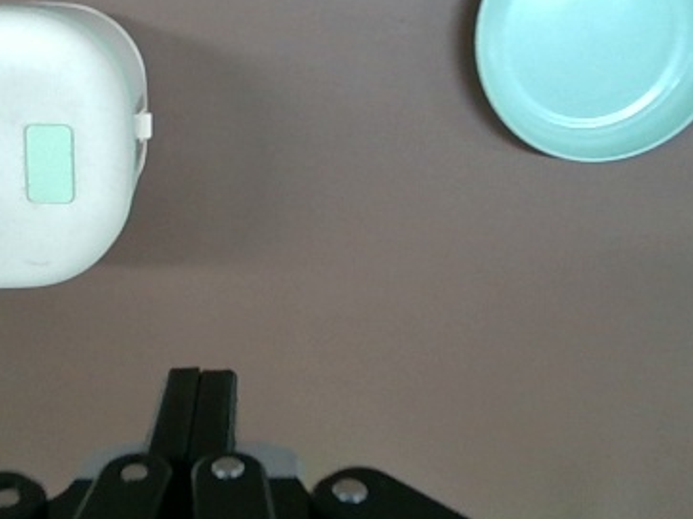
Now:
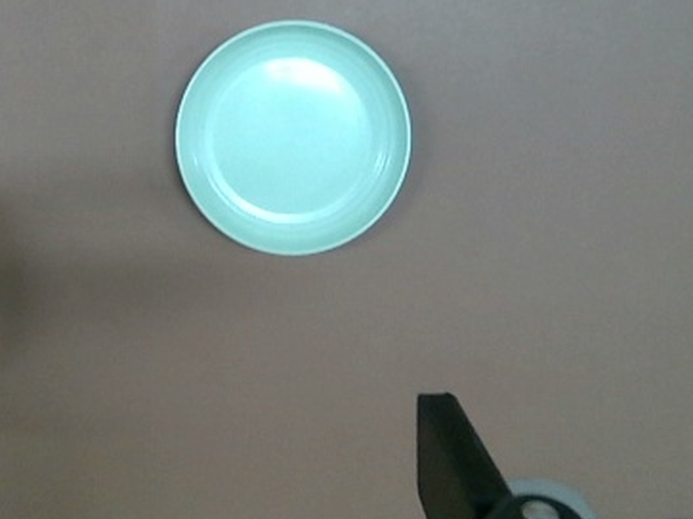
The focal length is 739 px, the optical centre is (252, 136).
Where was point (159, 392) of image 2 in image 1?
[394, 290]
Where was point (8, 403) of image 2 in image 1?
[229, 286]
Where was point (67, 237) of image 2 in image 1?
[325, 113]
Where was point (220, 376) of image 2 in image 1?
[461, 280]
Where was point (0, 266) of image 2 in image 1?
[245, 136]
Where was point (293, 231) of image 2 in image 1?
[576, 135]
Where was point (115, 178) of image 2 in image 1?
[390, 53]
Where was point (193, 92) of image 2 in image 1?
out of view
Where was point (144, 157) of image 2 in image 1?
[426, 33]
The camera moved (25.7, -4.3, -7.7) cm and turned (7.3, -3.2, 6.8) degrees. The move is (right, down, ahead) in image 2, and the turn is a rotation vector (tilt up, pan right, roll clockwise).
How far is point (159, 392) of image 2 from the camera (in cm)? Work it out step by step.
In image 1: (394, 290)
Lens distortion: small
With the camera's turn undone = (394, 290) rotated by (-7.3, 3.2, -6.8) degrees = (467, 372)
Parallax in x = 467 - 159 = 308 px
Pixels from centre = 467 - 252 = 215 px
Depth = (focal length * move right - pixels from centre * move ahead) / parallax = (739 * 25.7 - 215 * (-7.7)) / 308 = (18992.3 - (-1655.5)) / 308 = 20647.8 / 308 = 67.0 cm
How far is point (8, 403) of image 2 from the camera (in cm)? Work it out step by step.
In image 1: (229, 286)
Lens distortion: small
With the camera's turn undone = (229, 286) rotated by (-7.3, 3.2, -6.8) degrees = (294, 386)
Parallax in x = 294 - 8 = 286 px
Pixels from centre = 294 - 252 = 42 px
Depth = (focal length * move right - pixels from centre * move ahead) / parallax = (739 * 25.7 - 42 * (-7.7)) / 286 = (18992.3 - (-323.4)) / 286 = 19315.7 / 286 = 67.5 cm
